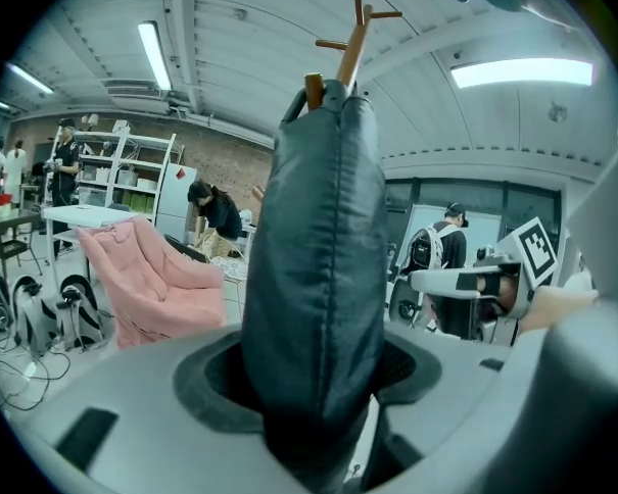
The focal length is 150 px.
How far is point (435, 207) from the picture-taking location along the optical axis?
235.0 cm

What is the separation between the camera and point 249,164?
291.0 cm

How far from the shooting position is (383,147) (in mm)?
2487

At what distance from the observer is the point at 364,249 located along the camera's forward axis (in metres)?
0.063

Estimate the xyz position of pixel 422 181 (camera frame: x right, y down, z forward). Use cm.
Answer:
(237.9, -138.8, 265.7)

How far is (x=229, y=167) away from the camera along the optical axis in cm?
272.9

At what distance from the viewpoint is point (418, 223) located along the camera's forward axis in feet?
8.550

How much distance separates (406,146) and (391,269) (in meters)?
2.392

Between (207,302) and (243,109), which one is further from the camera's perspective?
(243,109)

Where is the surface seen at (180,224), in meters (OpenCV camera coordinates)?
(-2.076, -0.371, 2.051)

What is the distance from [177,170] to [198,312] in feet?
8.403

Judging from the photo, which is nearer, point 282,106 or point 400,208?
point 282,106

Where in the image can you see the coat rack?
(349, 48)

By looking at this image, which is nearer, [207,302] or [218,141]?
[207,302]

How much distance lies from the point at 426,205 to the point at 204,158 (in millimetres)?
4419

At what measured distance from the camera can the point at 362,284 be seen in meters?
0.061

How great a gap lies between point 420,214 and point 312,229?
338.0 centimetres

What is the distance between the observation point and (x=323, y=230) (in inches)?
2.36
